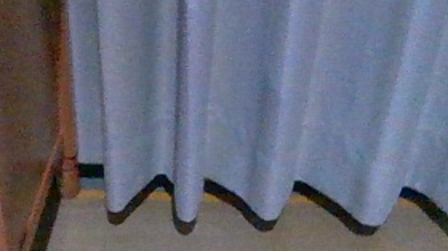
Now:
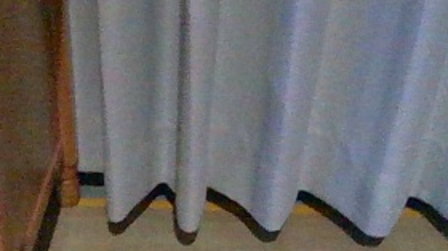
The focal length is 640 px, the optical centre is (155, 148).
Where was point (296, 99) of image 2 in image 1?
[292, 91]
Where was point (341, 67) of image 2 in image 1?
[336, 59]
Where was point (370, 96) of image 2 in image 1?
[364, 88]
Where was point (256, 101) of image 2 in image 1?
[253, 93]
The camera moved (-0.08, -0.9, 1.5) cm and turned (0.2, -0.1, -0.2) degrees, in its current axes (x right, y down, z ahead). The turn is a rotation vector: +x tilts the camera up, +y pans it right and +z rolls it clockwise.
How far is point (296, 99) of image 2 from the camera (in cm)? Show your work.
Match in image 1: (292, 91)
Lens distortion: small
With the camera's turn undone = (292, 91) rotated by (-0.2, 0.1, 0.2) degrees = (293, 94)
Shift in y = 94 − 99 = -5 px, too small to triangulate
Depth by eye ≈ 80.8 cm
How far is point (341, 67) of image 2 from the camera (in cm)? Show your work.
Match in image 1: (336, 59)
Lens distortion: small
With the camera's turn undone = (336, 59) rotated by (-0.2, 0.1, 0.2) degrees = (337, 62)
Shift in y = 62 − 67 = -5 px, too small to triangulate
Depth by eye ≈ 83.8 cm
